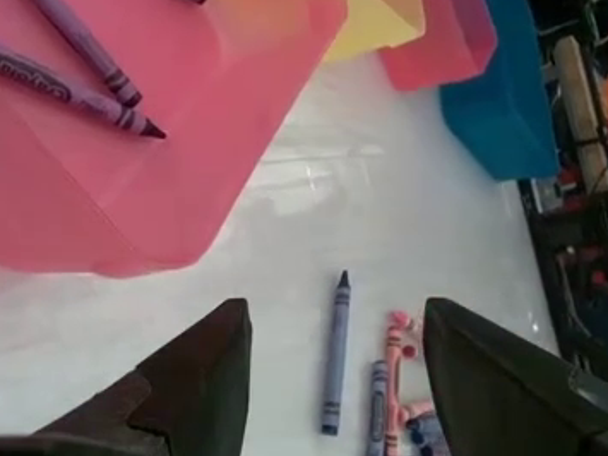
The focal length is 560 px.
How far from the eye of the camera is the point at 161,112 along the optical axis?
235 mm

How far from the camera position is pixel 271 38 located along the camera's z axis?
0.27 metres

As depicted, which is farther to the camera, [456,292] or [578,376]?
[456,292]

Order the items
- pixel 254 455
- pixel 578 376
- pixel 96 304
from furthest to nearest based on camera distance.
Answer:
pixel 254 455
pixel 96 304
pixel 578 376

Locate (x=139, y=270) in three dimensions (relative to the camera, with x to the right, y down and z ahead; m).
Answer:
(-0.041, 0.010, 0.136)

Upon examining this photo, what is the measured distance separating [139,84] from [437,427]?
29.8 cm

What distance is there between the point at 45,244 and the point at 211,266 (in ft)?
0.35

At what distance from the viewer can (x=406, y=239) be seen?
43.9cm

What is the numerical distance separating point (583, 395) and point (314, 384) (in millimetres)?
236

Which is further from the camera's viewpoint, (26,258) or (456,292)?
(456,292)

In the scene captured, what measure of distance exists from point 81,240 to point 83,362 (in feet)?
0.23

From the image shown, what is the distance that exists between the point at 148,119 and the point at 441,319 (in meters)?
0.16

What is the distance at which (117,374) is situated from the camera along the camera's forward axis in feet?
0.64

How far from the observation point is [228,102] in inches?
9.21

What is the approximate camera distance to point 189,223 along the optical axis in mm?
158

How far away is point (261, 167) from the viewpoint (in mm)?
293

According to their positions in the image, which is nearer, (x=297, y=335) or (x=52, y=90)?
(x=52, y=90)

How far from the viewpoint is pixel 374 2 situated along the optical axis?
0.30 m

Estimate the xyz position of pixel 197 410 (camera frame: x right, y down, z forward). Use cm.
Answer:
(-1.3, 2.2, 6.7)

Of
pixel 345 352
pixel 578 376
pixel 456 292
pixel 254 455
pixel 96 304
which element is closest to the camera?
pixel 578 376

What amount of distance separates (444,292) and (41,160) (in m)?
0.42

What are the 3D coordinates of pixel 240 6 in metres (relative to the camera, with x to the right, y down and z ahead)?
(-0.032, -0.111, 0.276)

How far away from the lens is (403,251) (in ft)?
1.40
